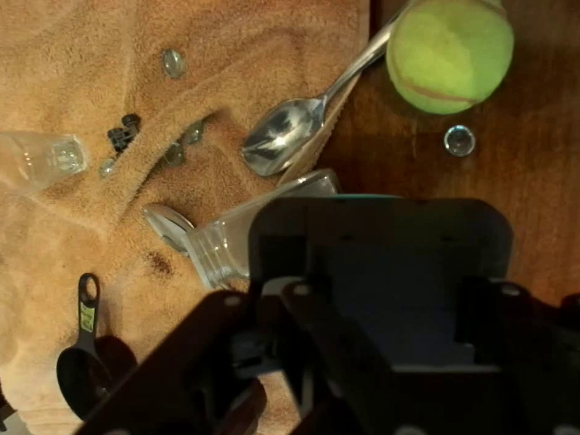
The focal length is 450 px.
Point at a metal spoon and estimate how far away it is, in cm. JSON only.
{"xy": [292, 121], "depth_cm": 29.8}
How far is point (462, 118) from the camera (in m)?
0.279
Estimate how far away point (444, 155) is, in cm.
28.9
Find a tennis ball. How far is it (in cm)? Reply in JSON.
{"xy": [453, 37], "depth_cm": 21.0}
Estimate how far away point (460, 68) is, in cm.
21.3
